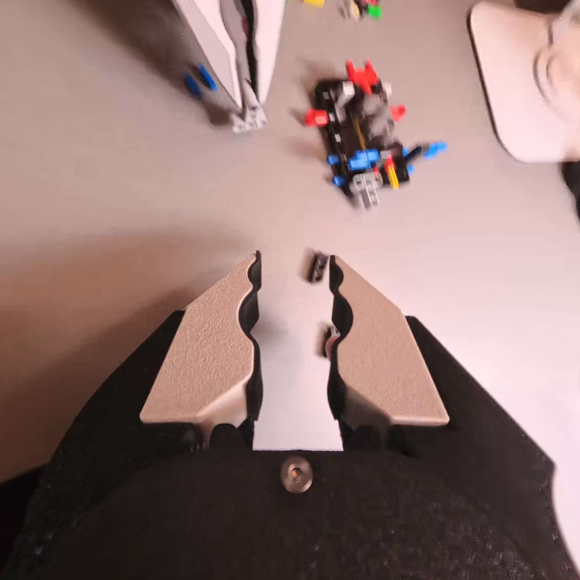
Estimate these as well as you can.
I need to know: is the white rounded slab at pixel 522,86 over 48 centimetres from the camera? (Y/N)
N
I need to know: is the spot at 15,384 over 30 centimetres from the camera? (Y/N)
N
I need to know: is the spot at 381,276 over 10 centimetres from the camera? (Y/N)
Y
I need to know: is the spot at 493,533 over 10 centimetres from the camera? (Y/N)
N
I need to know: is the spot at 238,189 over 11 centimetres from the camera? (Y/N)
Y
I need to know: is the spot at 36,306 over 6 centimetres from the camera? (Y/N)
Y
